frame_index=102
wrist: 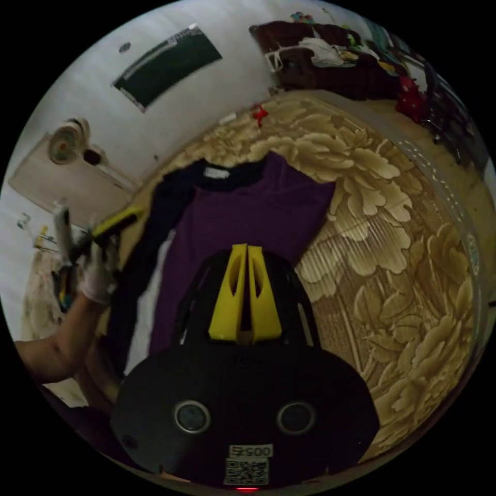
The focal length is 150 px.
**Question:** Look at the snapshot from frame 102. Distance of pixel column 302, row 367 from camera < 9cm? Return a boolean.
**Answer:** true

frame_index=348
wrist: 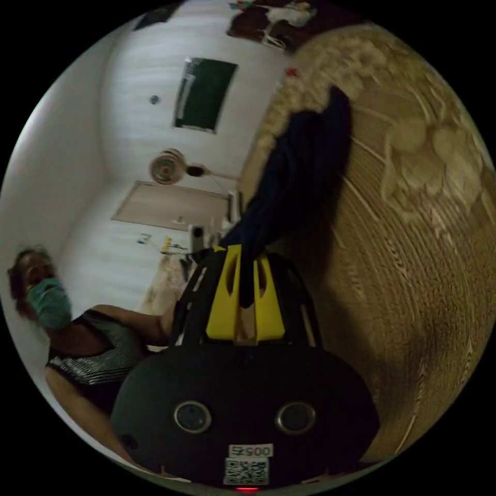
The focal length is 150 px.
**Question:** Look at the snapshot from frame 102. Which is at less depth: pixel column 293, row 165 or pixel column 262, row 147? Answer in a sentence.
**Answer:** Between pixel column 293, row 165 and pixel column 262, row 147, the one more in the foreground is pixel column 293, row 165.

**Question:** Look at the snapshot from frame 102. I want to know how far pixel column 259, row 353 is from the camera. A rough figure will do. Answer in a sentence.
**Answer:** The camera sees pixel column 259, row 353 at a depth of 5cm.

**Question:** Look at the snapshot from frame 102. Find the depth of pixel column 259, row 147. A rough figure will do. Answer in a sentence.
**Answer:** The distance from the camera to pixel column 259, row 147 is 24cm.

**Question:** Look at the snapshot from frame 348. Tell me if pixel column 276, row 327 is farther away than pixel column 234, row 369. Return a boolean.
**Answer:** true

